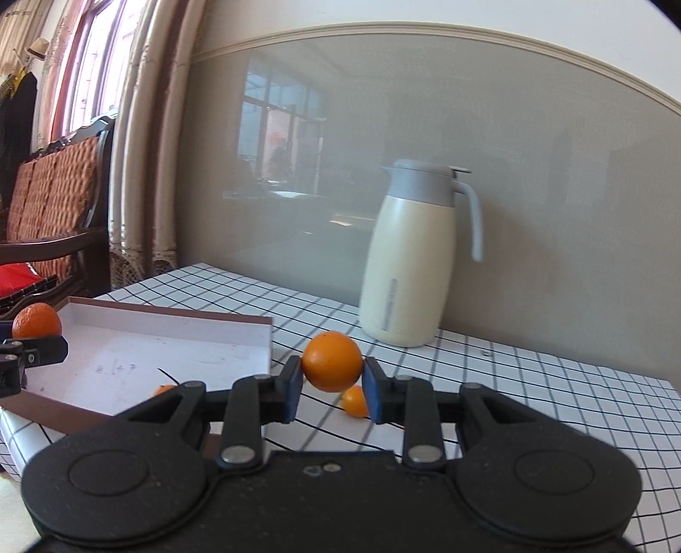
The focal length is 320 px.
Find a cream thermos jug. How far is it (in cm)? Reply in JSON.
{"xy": [410, 262], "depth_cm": 43.5}
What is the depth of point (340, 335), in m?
0.14
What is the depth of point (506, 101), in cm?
42.5
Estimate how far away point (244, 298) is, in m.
0.58
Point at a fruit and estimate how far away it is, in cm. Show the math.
Position in the image: (332, 360)
Opposite edges: (315, 336), (349, 387)
Span in the image = √((349 − 315)² + (387 − 336)²) = 61 px
True span ≈ 2.8 cm
Depth = focal length × true span / span in the image = 320 × 2.8 / 61 = 14.7 cm
